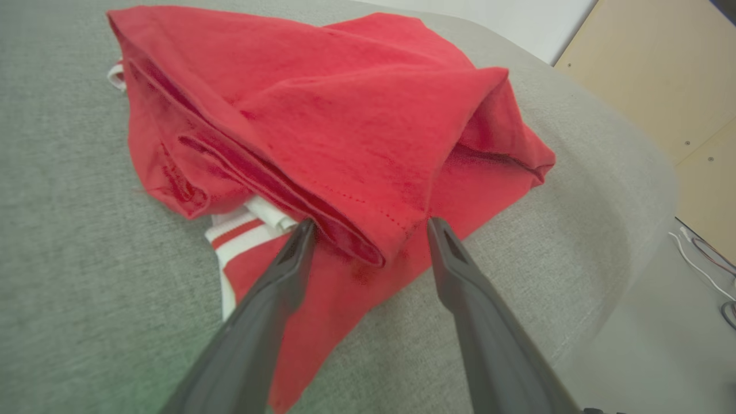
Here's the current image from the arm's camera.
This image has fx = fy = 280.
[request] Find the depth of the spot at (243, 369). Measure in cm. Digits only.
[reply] 6.0
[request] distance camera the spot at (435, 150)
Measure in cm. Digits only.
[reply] 11.8
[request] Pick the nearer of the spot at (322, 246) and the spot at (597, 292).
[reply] spot at (322, 246)
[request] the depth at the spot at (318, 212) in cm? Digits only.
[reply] 10.5
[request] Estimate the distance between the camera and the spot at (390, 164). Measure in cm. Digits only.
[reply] 11.7
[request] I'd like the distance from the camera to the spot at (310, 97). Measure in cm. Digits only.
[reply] 11.9
